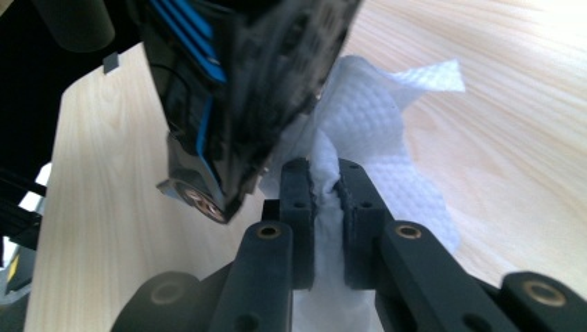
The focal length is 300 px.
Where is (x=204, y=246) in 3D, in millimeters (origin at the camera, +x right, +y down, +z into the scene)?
(-50, 46, 168)

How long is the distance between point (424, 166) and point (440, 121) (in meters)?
0.032

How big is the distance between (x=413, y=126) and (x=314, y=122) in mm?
93

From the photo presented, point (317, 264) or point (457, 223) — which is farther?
point (457, 223)

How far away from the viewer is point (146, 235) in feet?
0.616

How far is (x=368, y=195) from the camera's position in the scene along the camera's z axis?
0.078m

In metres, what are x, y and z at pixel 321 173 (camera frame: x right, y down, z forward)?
(0.009, 0.002, 0.090)

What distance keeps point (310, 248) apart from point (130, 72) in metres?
0.358

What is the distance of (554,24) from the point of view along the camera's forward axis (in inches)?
7.10

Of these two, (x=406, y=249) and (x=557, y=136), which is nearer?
(x=406, y=249)

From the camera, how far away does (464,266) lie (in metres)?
0.121

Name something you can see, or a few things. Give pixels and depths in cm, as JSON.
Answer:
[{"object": "white wipe", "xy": [377, 109], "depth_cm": 10.2}]

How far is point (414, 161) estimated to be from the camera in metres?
0.157

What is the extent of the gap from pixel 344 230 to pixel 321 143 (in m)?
0.029

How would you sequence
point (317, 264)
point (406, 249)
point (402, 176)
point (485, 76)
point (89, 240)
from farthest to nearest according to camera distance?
point (89, 240), point (485, 76), point (402, 176), point (317, 264), point (406, 249)

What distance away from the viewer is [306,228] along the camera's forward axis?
0.074m

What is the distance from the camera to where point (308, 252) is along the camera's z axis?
0.075 m

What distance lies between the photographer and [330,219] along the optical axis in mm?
83
